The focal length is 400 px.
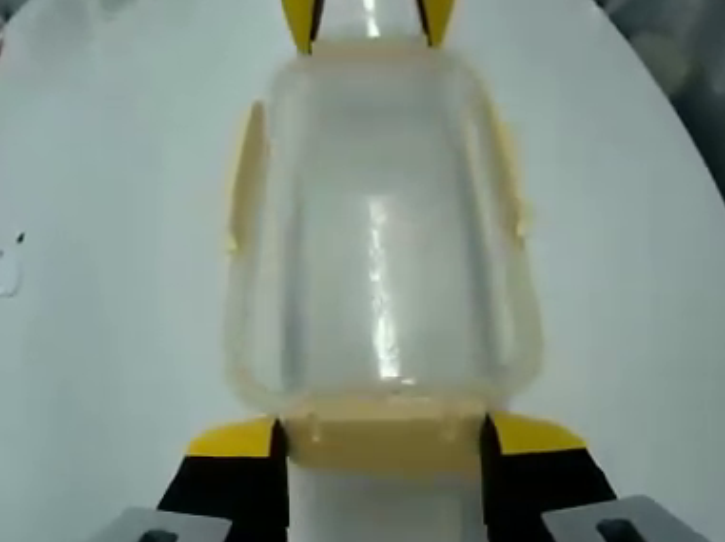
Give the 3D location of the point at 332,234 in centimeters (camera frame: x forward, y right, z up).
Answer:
(22.5, -1.7, 2.0)

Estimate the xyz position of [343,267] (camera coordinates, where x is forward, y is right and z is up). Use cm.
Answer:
(21.5, -1.0, 0.2)

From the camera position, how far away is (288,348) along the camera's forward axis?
8.05 inches

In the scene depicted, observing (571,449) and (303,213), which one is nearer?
(571,449)

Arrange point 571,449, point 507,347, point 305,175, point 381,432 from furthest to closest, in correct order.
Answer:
point 305,175 > point 507,347 > point 381,432 > point 571,449

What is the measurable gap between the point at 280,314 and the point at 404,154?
0.123 m

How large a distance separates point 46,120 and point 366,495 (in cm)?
48.0

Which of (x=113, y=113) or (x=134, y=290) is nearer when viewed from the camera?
(x=134, y=290)

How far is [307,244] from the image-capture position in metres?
0.225

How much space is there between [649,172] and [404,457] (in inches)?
10.00

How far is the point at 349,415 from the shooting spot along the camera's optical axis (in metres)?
0.111

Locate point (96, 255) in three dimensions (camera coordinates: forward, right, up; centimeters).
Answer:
(25.0, -19.5, 0.6)

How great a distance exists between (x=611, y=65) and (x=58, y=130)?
0.548m

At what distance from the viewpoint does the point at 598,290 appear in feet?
0.667

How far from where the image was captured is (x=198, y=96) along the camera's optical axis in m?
0.300

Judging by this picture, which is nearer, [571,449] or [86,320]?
[571,449]

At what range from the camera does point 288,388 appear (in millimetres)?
197

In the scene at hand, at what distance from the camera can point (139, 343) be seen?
8.71 inches

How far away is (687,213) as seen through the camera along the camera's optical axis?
211mm

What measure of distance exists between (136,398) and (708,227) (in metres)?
0.392

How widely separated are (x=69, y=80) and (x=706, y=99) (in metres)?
0.689

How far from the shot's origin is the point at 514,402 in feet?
0.613

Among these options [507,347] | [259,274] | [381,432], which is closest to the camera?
[381,432]
